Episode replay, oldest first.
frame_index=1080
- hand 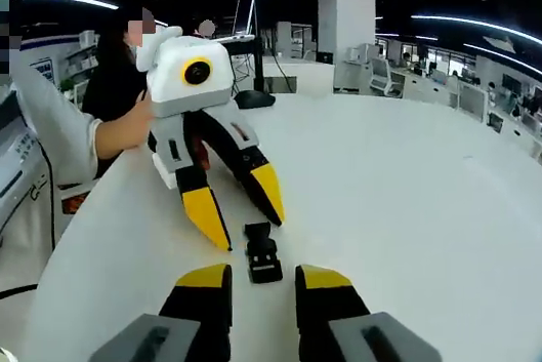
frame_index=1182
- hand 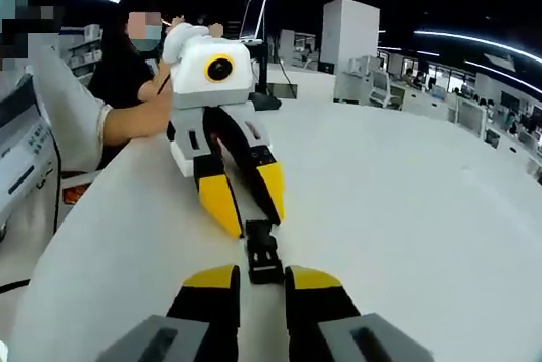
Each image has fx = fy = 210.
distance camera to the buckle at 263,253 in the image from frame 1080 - 134 millimetres
